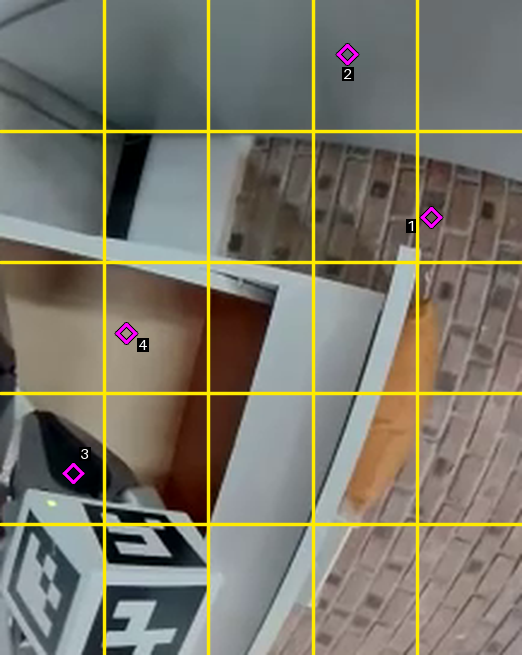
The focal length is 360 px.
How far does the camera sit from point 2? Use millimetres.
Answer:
The depth of point 2 is 449 mm.
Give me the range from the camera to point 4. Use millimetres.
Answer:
Measured from the camera, point 4 is 349 mm away.
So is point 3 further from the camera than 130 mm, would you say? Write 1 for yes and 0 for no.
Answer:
1
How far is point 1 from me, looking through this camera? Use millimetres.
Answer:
The image puts point 1 at a depth of 757 mm.
